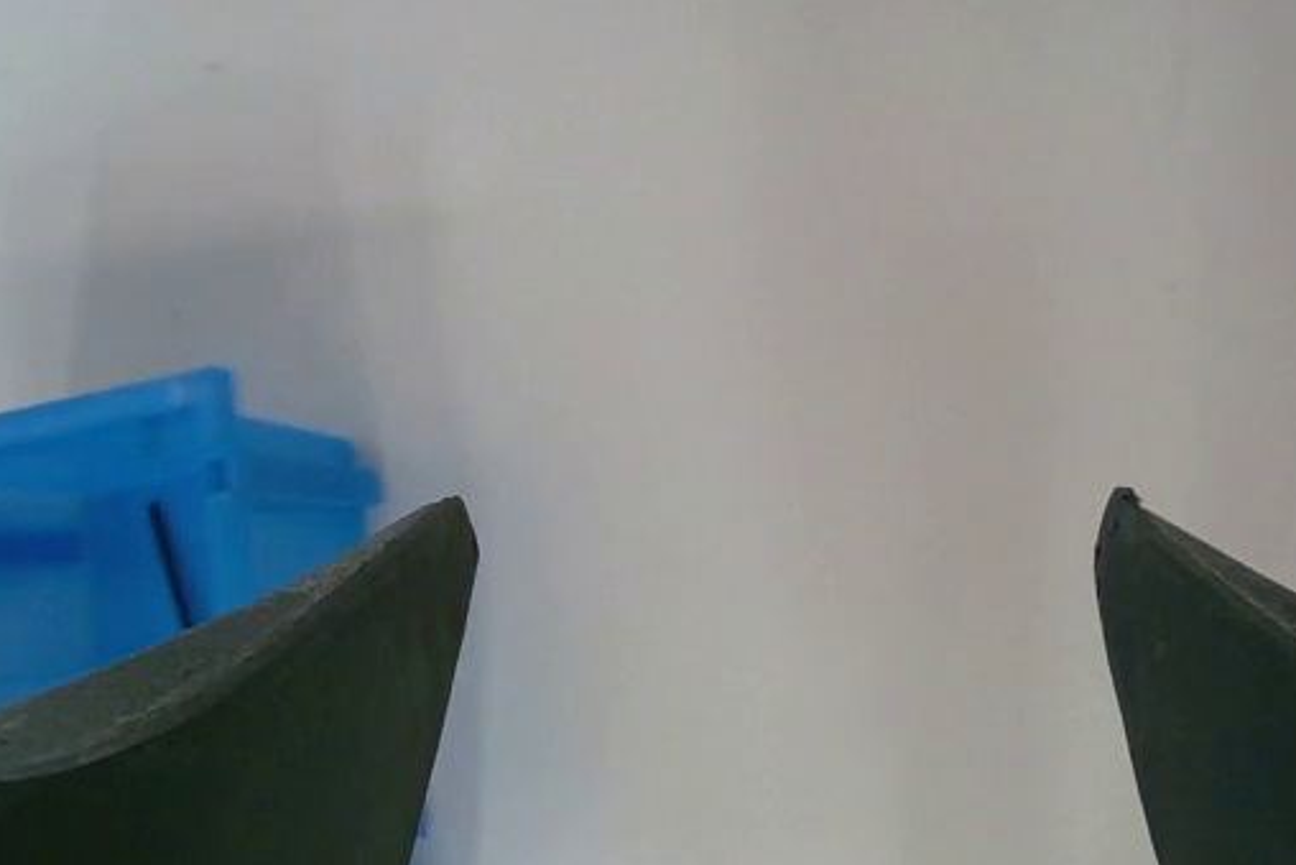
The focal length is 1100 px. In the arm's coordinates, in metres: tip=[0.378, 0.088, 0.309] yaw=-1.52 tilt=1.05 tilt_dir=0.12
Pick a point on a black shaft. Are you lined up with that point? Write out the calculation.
Black shaft: pixel (172, 565)
Where the gripper would land, going straight down: (881, 544)
Offset right in the image ≈ -0.301 m
Offset up in the image ≈ -0.010 m
Image right, in the arm's axes = (cos(yaw), sin(yaw)) = (cos(-1.52), sin(-1.52)) = (0.051, -0.999)
Image up, in the arm's axes = (-sin(yaw), cos(yaw)) = (0.999, 0.051)
Move = offset right * image right + offset up * image up = -0.301 * (0.051, -0.999) + (-0.010) * (0.999, 0.051) = (-0.025, 0.300) m
Goal = tip + move = (0.378, 0.088) + (-0.025, 0.300) = (0.353, 0.388) m
Length of the move = sqrt((-0.025)^2 + 0.300^2) = 0.301 m
Lined up (within 0.02 m)? 0.301 >= 0.02, so no
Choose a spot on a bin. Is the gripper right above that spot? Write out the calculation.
Bin: pixel (8, 526)
Where the gripper would land, going straight down: (881, 544)
Offset right in the image ≈ -0.346 m
Offset up in the image ≈ 0.006 m
Image right, in the arm's axes = (cos(yaw), sin(yaw)) = (cos(-1.52), sin(-1.52)) = (0.051, -0.999)
Image up, in the arm's axes = (-sin(yaw), cos(yaw)) = (0.999, 0.051)
Move = offset right * image right + offset up * image up = -0.346 * (0.051, -0.999) + 0.006 * (0.999, 0.051) = (-0.012, 0.346) m
Goal = tip + move = (0.378, 0.088) + (-0.012, 0.346) = (0.366, 0.434) m
Length of the move = sqrt((-0.012)^2 + 0.346^2) = 0.346 m
Lined up (within 0.02 m)? 0.346 >= 0.02, so no
